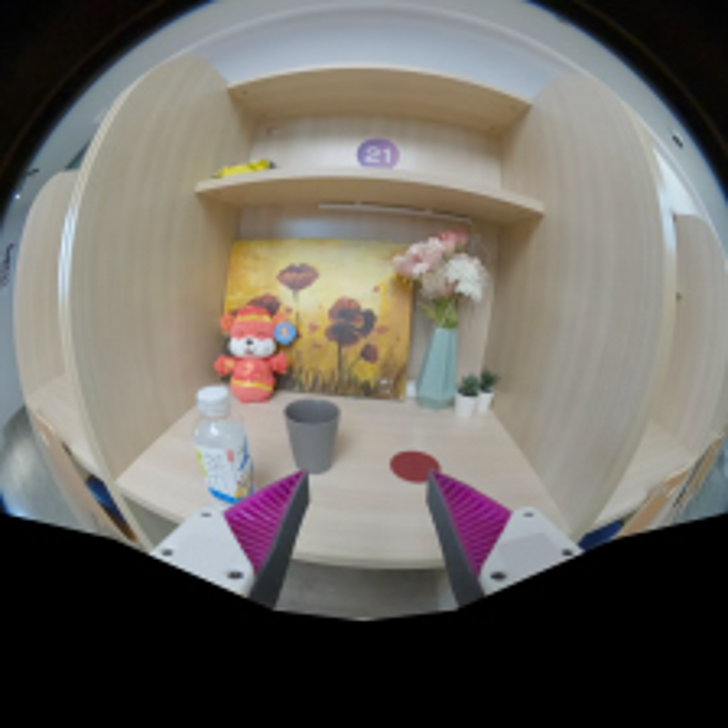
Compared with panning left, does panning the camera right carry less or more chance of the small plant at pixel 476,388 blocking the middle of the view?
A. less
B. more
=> B
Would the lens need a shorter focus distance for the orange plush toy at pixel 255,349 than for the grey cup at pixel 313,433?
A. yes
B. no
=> B
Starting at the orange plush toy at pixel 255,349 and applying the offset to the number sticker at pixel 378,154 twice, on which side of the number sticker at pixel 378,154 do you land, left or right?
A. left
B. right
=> B
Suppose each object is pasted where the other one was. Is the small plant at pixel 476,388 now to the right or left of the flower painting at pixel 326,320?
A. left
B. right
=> A
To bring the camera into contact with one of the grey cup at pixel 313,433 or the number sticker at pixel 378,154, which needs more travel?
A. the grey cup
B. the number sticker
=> B
